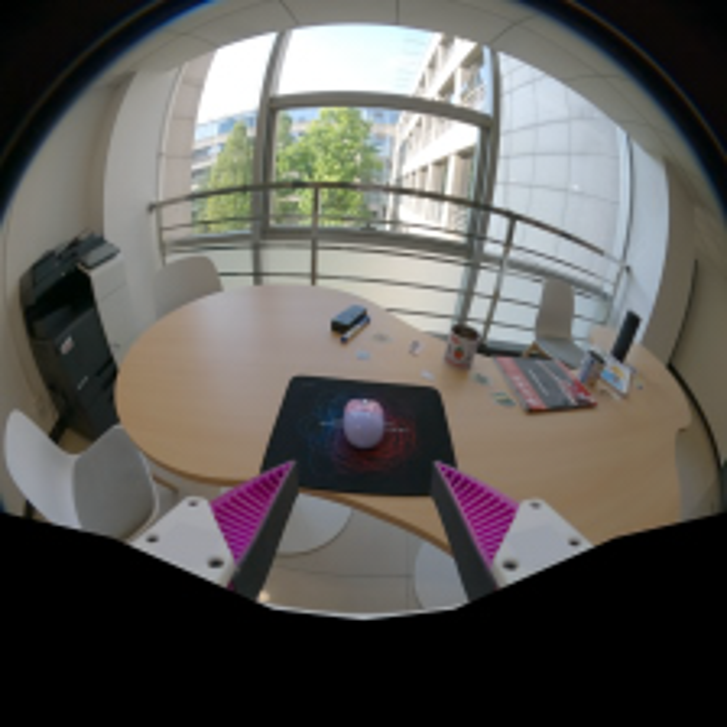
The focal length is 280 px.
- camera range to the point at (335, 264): 1.8 metres.
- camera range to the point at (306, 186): 1.5 metres.
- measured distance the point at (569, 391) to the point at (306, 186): 1.7 metres.
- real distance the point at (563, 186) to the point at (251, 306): 2.3 metres.
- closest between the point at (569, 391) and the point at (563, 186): The point at (569, 391).
